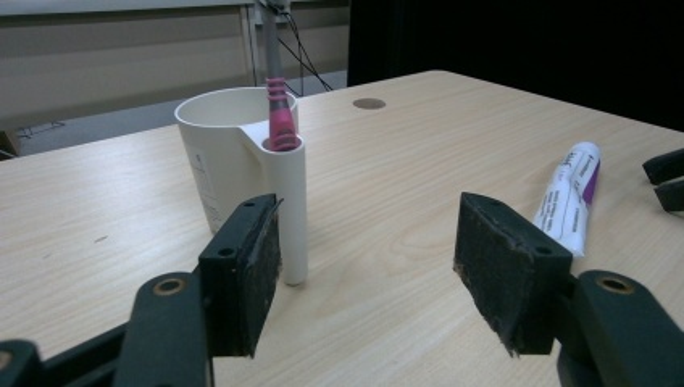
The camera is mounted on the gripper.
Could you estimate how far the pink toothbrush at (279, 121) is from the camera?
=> ~15.6 cm
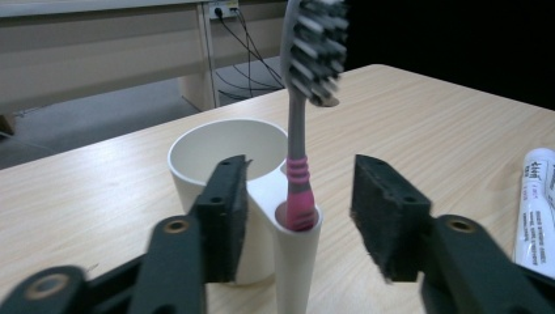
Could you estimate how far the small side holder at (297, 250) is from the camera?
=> ~12.2 cm
